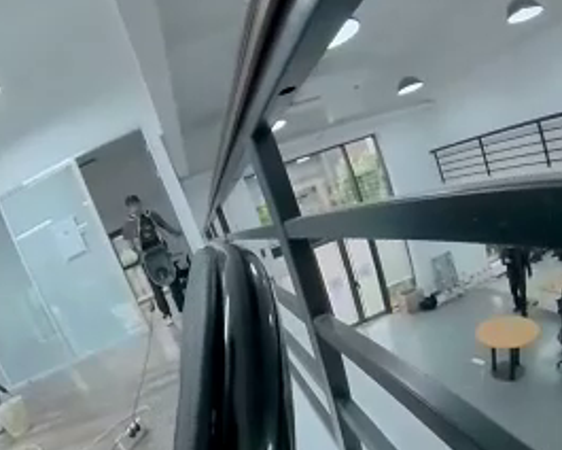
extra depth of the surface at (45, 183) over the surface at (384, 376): 3.03m
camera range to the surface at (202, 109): 6.05m
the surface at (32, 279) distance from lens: 3.25m
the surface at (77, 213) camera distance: 3.48m
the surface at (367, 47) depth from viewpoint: 6.07m
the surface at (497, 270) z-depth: 8.59m
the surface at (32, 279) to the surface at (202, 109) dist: 4.27m
